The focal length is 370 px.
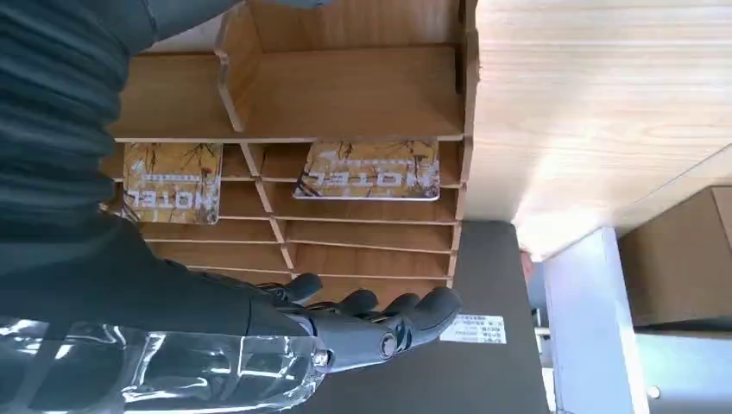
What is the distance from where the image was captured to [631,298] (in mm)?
467

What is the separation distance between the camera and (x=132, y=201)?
0.20 metres

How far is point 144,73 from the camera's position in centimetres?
19.2

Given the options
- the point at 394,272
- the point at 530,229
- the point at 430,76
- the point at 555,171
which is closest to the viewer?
the point at 430,76

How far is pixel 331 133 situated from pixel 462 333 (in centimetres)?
29.5

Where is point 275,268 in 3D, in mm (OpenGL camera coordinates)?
(-60, -38, -244)

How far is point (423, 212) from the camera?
200mm

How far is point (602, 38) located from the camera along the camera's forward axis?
7.94 inches

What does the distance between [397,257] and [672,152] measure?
0.25 metres

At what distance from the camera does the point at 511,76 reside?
233 mm

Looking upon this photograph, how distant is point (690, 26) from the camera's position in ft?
0.63

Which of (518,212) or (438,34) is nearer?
(438,34)

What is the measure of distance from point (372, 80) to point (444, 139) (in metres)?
0.05

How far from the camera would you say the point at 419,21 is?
0.17 m

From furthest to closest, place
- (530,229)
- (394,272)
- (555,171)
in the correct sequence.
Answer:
1. (530,229)
2. (555,171)
3. (394,272)

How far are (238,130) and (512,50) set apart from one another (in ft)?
0.52

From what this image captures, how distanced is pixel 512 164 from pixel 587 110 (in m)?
0.09

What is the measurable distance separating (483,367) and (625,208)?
0.785 feet

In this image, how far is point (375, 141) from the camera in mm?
162

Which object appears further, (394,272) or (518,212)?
(518,212)

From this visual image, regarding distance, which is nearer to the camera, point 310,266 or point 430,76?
point 430,76

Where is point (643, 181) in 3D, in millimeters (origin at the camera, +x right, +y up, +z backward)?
(265, 27, -354)

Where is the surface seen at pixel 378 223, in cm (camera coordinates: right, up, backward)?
(0.7, -0.8, -22.4)
